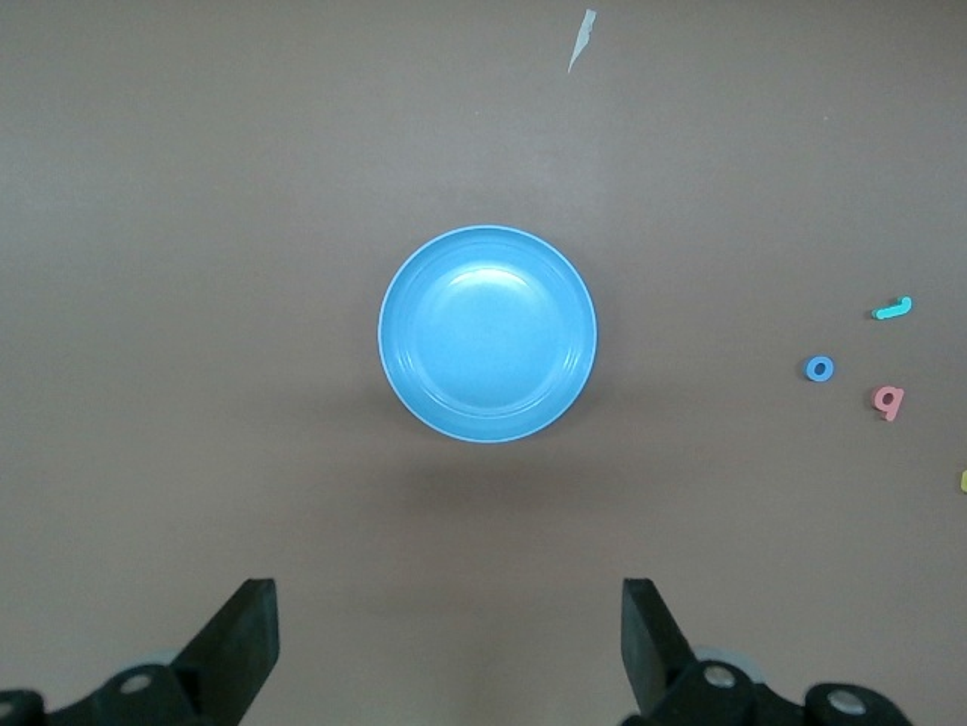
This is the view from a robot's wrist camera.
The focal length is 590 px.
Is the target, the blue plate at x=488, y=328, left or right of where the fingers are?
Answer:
Right
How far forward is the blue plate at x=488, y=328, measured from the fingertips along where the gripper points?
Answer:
39 centimetres
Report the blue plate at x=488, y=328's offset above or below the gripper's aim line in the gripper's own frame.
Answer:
Up by 7 centimetres
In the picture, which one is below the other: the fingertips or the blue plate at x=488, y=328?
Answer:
The fingertips
